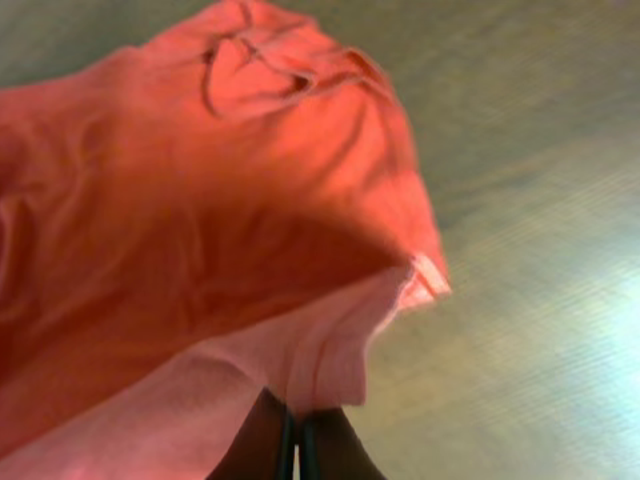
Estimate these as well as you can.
sensor-to-point (190, 250) distance = 29.2 centimetres
point (232, 58) distance from lens = 28.1 centimetres
measured depth of point (223, 295) = 28.2 centimetres
depth of point (548, 406) = 26.5 centimetres
depth reading for point (51, 459) = 27.7 centimetres
point (388, 200) z-depth = 26.8 centimetres
point (188, 407) camera depth = 25.8 centimetres
